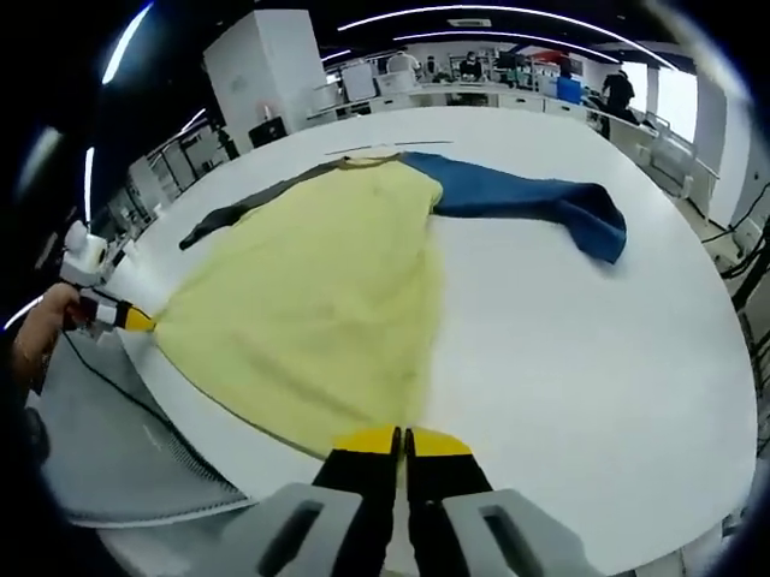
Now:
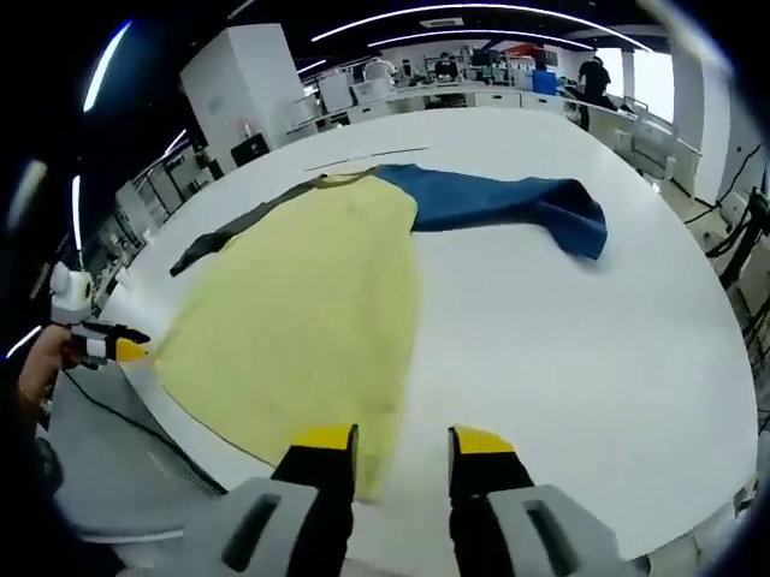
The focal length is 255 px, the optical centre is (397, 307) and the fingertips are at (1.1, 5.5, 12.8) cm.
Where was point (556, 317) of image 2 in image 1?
[574, 318]
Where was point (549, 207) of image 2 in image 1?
[571, 207]
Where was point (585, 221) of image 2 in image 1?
[605, 226]
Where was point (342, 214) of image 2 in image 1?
[366, 195]
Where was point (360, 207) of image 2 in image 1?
[385, 189]
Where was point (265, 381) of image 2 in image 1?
[272, 354]
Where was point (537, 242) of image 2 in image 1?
[556, 240]
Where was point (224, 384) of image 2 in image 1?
[228, 354]
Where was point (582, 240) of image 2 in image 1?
[601, 243]
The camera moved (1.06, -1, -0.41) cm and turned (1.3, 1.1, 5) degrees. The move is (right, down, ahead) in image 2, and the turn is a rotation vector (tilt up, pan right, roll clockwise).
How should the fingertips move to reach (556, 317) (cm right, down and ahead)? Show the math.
Match in image 1: (574, 318)
Lens distortion: too large to triangulate
Depth by eye ≈ 15.9 cm
Right of the camera ≈ 11.5 cm
Down from the camera ≈ 0.8 cm
From the fingertips = (right, down, depth) − fingertips = (11.5, 0.8, 15.9) − (1.1, 5.5, 12.8) = (10.4, -4.7, 3.1) cm
Is that point where the fingertips would close? no
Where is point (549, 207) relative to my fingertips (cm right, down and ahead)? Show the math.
Match in image 1: (571, 207)
Lens distortion: too large to triangulate
Depth by eye ≈ 20.7 cm
Right of the camera ≈ 15.1 cm
Down from the camera ≈ -10.0 cm
From the fingertips = (right, down, depth) − fingertips = (15.1, -10.0, 20.7) − (1.1, 5.5, 12.8) = (14.0, -15.5, 7.9) cm
Is that point where the fingertips would close? no
